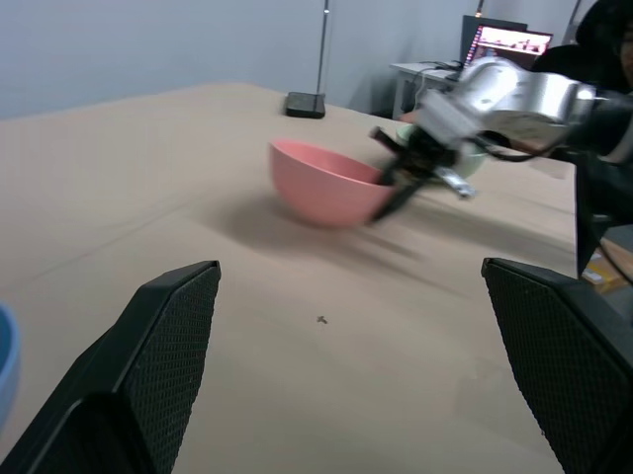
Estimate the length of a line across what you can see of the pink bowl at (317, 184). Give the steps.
Real span ≈ 11.1 cm
Edge pixels: (270, 169), (380, 206)
Apparent span = √((380 - 270)² + (206 - 169)²) = 116 px
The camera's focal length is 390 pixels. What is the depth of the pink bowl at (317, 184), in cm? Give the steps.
Depth = focal length · real span / apparent span = 390 · 11.1 / 116 = 37.3 cm
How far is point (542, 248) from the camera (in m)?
0.423
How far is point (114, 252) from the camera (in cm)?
33.9
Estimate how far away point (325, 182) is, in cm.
34.4
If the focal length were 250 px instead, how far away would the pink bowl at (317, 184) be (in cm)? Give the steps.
Depth = focal length · real span / apparent span = 250 · 11.1 / 116 = 23.9 cm
